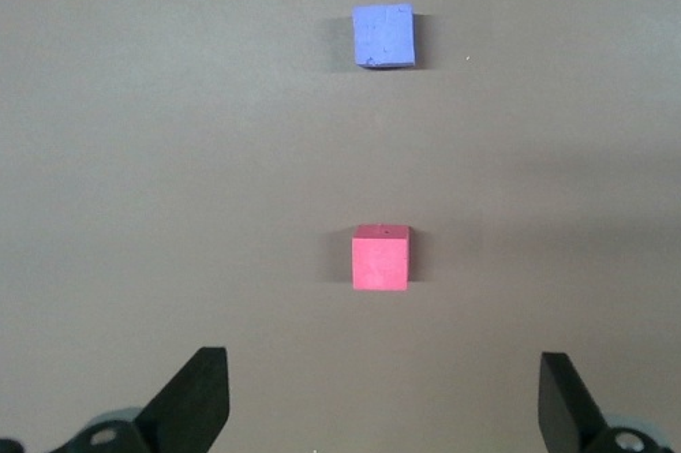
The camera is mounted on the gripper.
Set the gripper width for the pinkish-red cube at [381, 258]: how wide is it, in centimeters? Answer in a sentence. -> For the pinkish-red cube at [381, 258], the width is 6.4 cm.
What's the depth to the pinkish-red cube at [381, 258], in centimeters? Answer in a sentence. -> Along the camera's viewing axis, the pinkish-red cube at [381, 258] is 58.0 cm out.
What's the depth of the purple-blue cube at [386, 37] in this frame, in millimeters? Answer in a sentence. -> In this image, the depth of the purple-blue cube at [386, 37] is roughly 541 mm.
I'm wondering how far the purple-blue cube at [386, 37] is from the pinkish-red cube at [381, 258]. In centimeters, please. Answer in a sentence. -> The vector from the pinkish-red cube at [381, 258] to the purple-blue cube at [386, 37] has a length of 23.5 cm.
